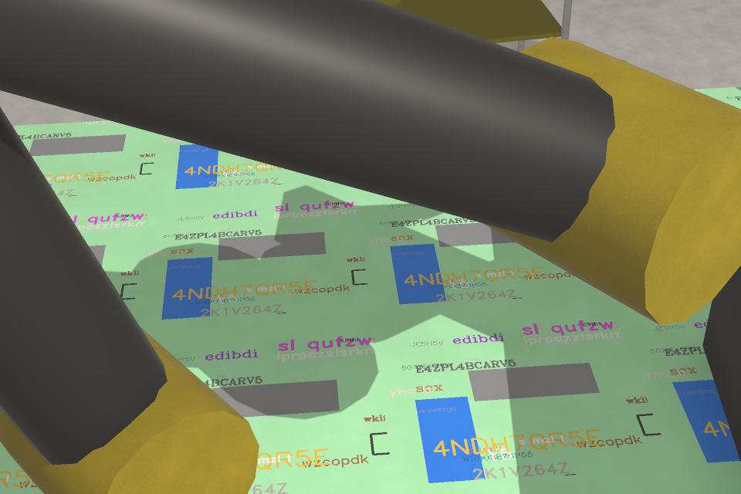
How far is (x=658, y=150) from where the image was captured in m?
0.376

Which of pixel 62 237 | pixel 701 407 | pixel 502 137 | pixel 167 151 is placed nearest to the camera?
pixel 502 137

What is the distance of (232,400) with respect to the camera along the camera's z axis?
2.129 feet

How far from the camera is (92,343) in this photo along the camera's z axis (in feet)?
1.360

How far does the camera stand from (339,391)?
65.3cm

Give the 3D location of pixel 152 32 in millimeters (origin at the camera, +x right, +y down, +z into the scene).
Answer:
(-62, -61, 317)

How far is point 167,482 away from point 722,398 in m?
0.338

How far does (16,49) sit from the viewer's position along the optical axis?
30.9cm

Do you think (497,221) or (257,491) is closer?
(497,221)

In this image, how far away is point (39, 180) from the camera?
38.5cm

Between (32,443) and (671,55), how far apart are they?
2.621 meters

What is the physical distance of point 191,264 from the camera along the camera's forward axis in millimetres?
755

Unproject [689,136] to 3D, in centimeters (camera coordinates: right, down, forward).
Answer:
(10.7, -3.7, 37.5)

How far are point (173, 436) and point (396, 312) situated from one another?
28.3 cm

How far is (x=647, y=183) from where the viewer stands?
14.72 inches

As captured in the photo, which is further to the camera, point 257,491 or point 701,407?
point 701,407

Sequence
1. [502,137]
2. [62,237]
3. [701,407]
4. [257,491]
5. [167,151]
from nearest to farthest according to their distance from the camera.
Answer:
[502,137]
[62,237]
[257,491]
[701,407]
[167,151]

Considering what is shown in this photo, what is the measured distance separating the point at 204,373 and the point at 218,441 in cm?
20.4

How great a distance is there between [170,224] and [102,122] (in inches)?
6.52

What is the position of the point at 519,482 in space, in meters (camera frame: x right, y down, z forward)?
(0.079, 0.125, 0.595)

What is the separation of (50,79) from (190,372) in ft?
0.678

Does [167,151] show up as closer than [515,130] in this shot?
No

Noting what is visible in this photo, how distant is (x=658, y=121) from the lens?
38.3 centimetres
